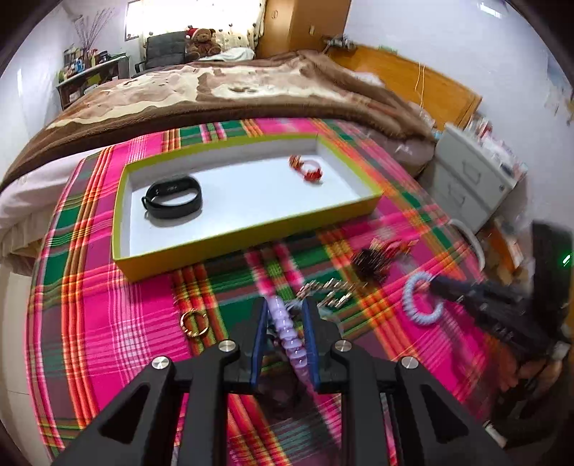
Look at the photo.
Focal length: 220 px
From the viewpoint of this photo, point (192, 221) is 20 centimetres away.
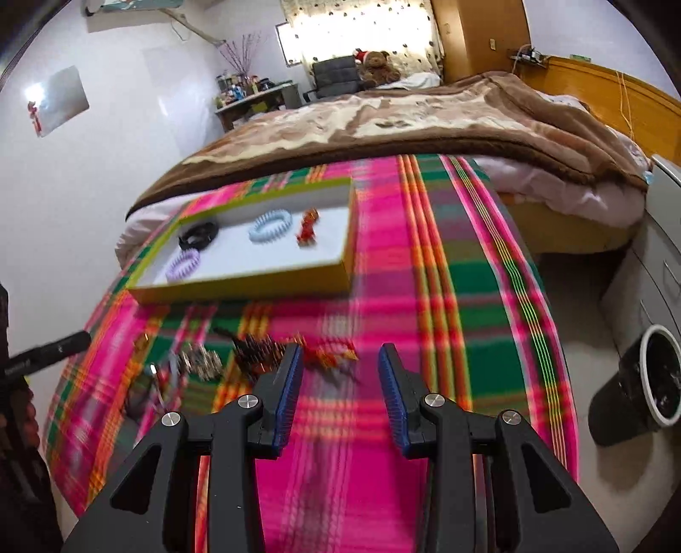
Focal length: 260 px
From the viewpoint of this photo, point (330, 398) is 15 centimetres away.
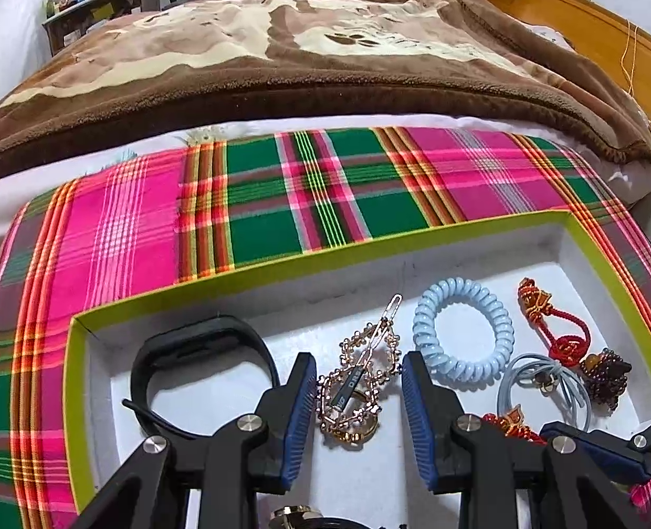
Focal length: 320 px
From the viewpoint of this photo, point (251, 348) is 13 centimetres away.
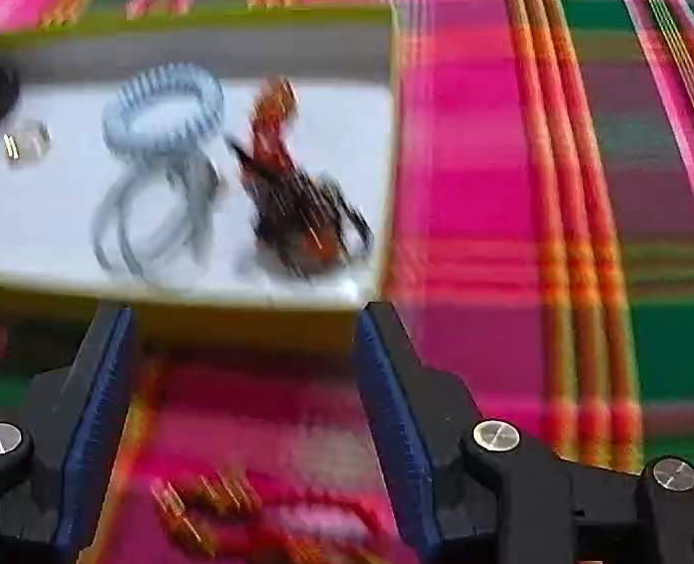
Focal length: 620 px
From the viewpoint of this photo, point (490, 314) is 19 centimetres away.
